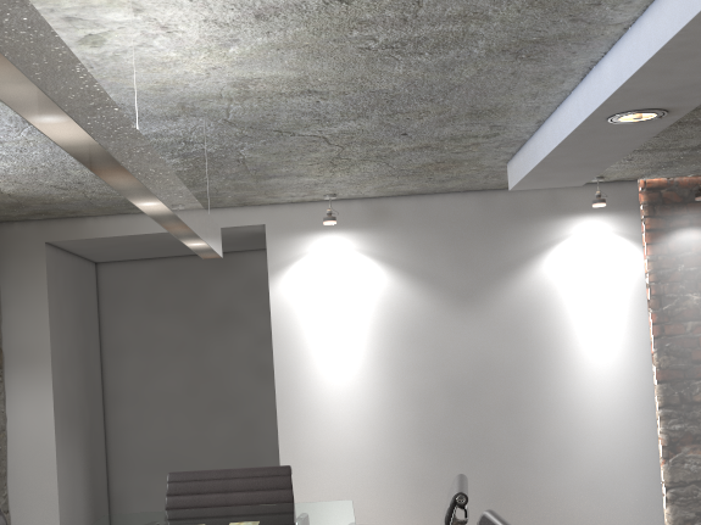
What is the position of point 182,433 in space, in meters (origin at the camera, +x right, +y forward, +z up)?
(-1.19, 7.53, -1.20)

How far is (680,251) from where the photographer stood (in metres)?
5.67

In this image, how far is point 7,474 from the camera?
6146 millimetres

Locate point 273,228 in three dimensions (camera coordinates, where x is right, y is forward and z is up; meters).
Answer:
(-0.45, 6.30, 0.20)

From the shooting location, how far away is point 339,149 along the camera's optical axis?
4802mm

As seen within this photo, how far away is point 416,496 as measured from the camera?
618 cm

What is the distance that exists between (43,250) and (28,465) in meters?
1.26

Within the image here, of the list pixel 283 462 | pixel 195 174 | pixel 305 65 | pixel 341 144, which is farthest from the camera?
pixel 283 462

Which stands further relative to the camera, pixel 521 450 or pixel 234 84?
pixel 521 450

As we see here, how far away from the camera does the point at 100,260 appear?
7.48 m

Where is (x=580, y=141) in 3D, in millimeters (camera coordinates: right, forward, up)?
(899, 4288, 470)

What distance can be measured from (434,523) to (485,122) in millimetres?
2680

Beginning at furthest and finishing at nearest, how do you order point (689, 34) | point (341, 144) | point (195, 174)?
1. point (195, 174)
2. point (341, 144)
3. point (689, 34)

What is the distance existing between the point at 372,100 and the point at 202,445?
165 inches

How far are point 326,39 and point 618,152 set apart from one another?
1.88 meters

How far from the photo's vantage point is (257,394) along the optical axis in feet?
24.8

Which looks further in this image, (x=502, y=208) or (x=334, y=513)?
(x=502, y=208)

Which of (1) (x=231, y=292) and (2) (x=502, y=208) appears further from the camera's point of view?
(1) (x=231, y=292)

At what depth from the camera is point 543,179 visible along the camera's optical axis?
5.19m

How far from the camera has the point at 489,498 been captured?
20.3 ft

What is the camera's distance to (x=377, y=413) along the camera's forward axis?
245 inches

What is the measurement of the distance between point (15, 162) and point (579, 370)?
133 inches

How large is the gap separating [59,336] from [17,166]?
198 centimetres
